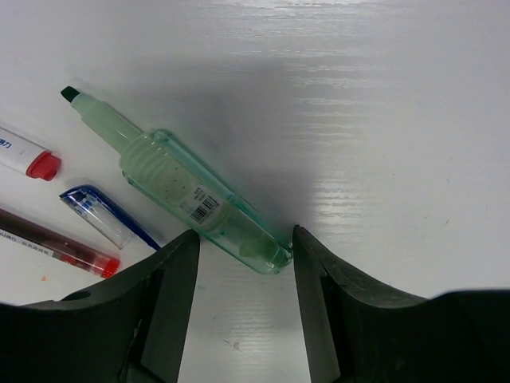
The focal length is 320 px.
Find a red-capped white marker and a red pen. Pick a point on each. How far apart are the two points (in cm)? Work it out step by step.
Red-capped white marker: pixel (24, 155), depth ~ 13.1 cm
Red pen: pixel (56, 244), depth ~ 14.9 cm
Difference in the image plane ~ 4.0 cm
Depth difference = 14.9 - 13.1 = 1.8 cm
Total distance = sqrt(difference in the image plane**2 + depth difference**2) = sqrt(4.0**2 + 1.8**2) = 4.4 cm
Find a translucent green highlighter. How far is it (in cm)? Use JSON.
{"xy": [195, 199], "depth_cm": 13.5}
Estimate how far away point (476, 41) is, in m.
0.121
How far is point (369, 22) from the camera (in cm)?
11.7
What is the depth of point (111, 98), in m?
0.128
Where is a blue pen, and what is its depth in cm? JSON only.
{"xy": [100, 214], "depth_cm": 14.5}
